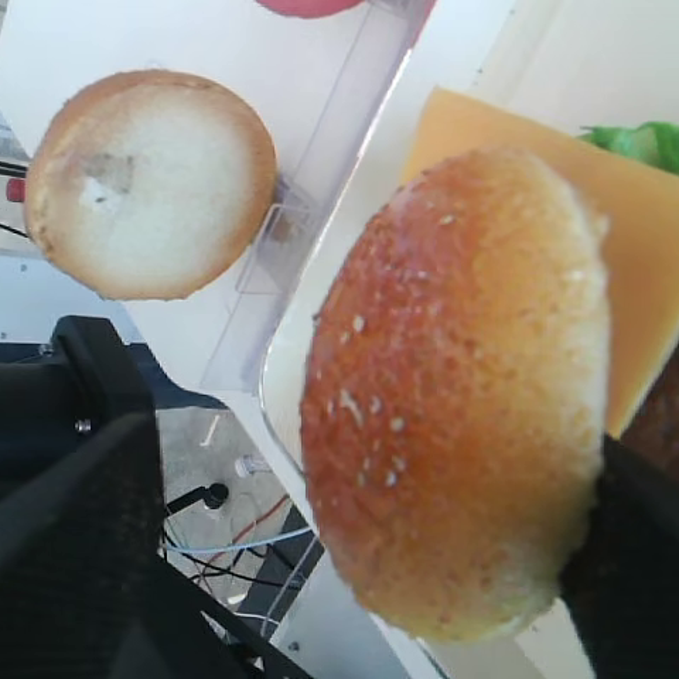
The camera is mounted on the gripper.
Q: How much jaw opening does the outer bun at column 152, row 177 require (inches)? Number only.
A: 3.6
